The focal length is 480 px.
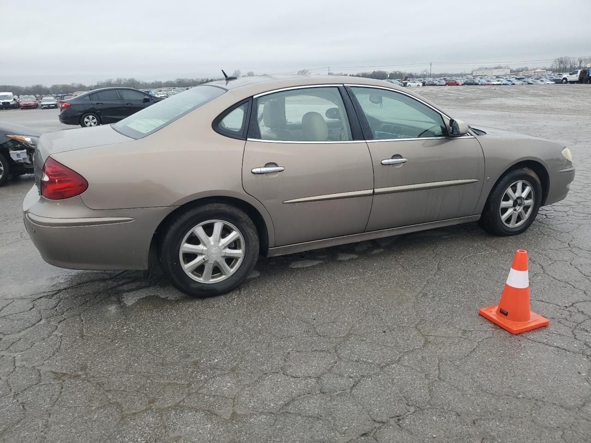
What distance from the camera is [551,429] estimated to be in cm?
228

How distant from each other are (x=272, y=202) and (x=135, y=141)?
1.07m

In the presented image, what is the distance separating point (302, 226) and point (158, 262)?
114cm

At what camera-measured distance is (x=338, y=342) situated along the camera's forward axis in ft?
9.93

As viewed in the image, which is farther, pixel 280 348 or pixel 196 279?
pixel 196 279

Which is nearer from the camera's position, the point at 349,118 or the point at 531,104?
the point at 349,118

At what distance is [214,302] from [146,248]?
644mm

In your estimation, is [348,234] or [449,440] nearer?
[449,440]

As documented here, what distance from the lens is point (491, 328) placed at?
3191 mm

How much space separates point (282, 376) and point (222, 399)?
37 centimetres

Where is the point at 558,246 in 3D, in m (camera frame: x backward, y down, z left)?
(-4.60, 0.24, -2.55)

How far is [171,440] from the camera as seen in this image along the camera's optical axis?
224 centimetres

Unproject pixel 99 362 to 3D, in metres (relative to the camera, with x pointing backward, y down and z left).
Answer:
(-2.84, 0.84, 1.17)

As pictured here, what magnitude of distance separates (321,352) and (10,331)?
210 cm

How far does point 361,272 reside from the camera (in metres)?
4.06

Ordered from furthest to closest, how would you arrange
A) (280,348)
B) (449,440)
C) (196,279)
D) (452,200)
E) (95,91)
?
(95,91) > (452,200) > (196,279) > (280,348) > (449,440)

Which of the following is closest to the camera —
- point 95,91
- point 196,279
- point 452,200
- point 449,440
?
point 449,440

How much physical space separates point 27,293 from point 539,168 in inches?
192

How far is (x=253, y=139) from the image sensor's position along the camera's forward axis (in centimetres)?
359

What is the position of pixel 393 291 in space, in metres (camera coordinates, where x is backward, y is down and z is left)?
(-3.72, 0.55, -0.77)

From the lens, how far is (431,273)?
404cm

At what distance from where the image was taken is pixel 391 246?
184 inches

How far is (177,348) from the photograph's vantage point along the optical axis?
2.98 meters
